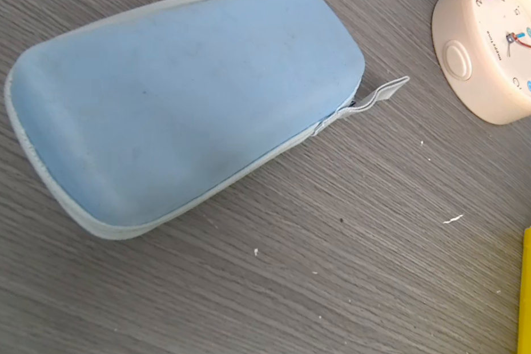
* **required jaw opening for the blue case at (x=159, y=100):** 8.0 cm
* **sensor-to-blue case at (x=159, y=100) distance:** 14.9 cm
